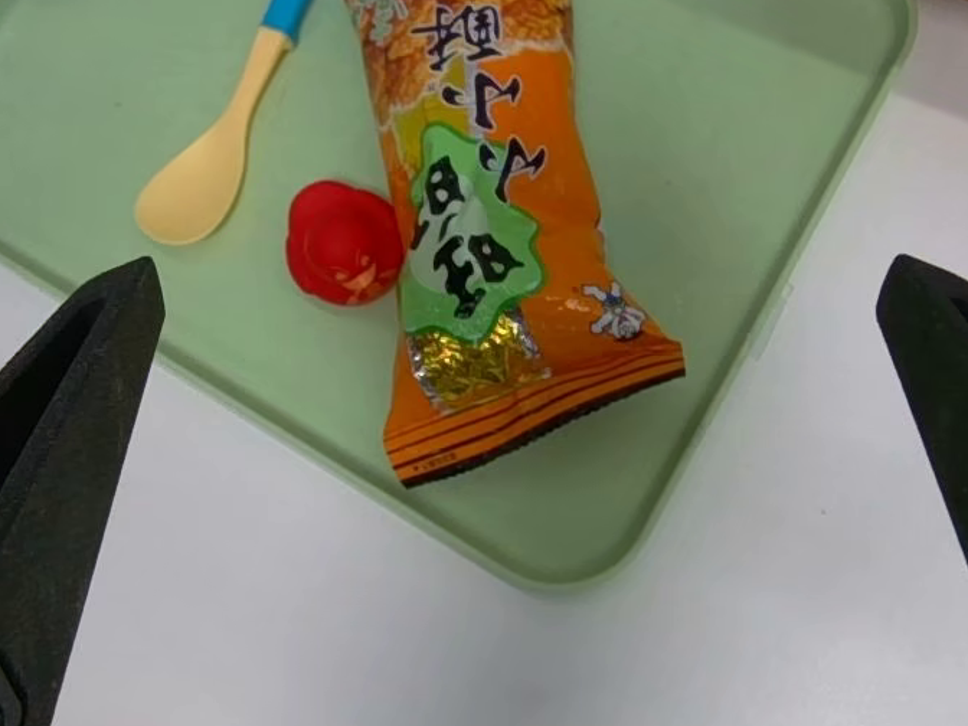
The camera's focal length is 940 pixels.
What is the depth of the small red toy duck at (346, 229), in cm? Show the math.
Real span ≈ 4.7 cm
Edges: (338, 305), (352, 185)
Apparent span = sqrt((352 - 338)^2 + (305 - 185)^2) = 121 px
Distance from the camera = focal length * real span / apparent span = 940 * 4.7 / 121 = 36.5 cm
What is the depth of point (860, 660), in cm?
29.9
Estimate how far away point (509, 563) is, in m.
0.331
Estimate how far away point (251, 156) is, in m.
0.400
